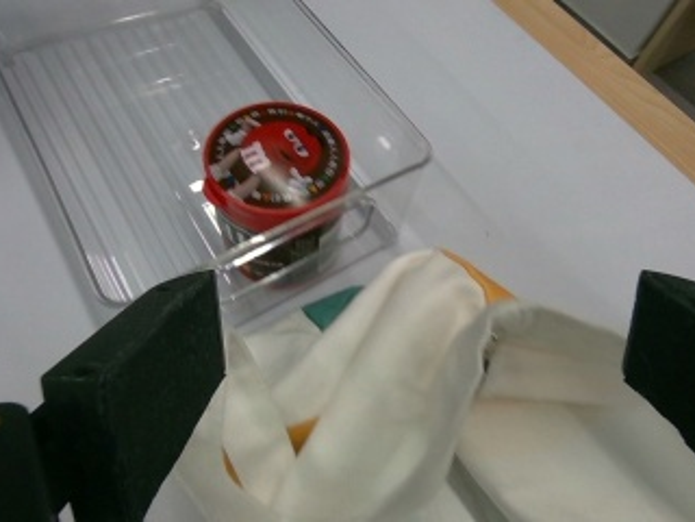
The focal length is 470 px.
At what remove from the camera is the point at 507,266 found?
11.22 inches

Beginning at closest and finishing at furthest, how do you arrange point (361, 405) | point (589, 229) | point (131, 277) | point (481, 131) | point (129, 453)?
1. point (129, 453)
2. point (361, 405)
3. point (131, 277)
4. point (589, 229)
5. point (481, 131)

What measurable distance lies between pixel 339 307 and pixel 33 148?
0.689 ft

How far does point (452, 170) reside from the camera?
1.044 ft

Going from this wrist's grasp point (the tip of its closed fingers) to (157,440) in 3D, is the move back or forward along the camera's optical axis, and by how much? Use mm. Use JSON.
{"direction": "back", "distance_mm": 37}

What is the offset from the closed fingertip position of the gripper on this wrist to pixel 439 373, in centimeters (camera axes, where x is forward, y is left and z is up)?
(7.7, -2.0, -3.7)

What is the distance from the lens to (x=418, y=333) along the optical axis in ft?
0.647

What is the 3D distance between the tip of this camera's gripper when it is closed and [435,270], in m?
0.101

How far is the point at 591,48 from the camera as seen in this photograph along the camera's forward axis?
0.434 metres

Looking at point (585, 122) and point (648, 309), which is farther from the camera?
point (585, 122)

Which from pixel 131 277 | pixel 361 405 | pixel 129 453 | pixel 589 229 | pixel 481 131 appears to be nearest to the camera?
pixel 129 453

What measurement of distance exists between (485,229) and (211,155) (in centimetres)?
17.4

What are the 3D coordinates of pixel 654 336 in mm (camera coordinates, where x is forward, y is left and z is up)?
(83, -57, -14)

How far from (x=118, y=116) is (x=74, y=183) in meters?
0.056

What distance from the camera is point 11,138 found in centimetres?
29.6

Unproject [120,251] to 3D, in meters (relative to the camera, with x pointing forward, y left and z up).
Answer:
(0.266, 0.123, 0.005)

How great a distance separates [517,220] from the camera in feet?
0.993

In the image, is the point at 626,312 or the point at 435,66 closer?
the point at 626,312

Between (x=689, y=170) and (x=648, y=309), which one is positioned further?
(x=689, y=170)

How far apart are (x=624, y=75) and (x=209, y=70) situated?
367mm

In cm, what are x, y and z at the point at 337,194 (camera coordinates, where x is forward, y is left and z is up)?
(20.8, 0.4, 2.9)

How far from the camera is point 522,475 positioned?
0.626 ft

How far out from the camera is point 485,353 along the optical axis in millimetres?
185

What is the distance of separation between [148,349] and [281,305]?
0.611 feet

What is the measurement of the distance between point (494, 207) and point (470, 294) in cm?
12.5

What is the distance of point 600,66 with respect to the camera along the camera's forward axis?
0.422 m

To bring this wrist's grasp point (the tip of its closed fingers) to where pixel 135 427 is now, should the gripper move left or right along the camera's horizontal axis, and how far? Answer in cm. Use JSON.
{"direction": "left", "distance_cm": 4.7}
